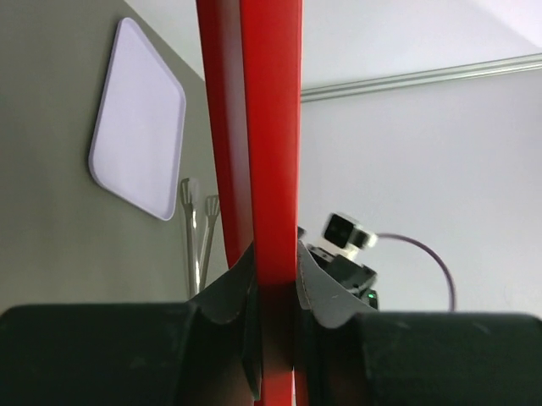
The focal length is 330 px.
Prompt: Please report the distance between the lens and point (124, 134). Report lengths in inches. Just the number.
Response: 20.5

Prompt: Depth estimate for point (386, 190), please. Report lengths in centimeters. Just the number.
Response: 94.1

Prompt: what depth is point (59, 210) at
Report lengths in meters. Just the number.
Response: 0.394

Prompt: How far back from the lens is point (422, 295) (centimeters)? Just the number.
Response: 89.9

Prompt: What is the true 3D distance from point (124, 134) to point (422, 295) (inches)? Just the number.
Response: 32.6

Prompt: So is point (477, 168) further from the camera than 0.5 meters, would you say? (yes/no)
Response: Yes.

